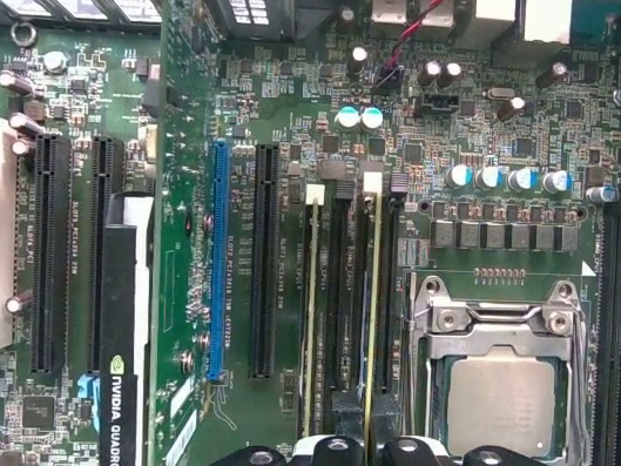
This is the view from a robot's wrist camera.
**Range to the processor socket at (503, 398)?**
18.1 cm

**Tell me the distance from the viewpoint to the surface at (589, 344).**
18.8 cm

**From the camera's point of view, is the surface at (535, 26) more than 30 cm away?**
no

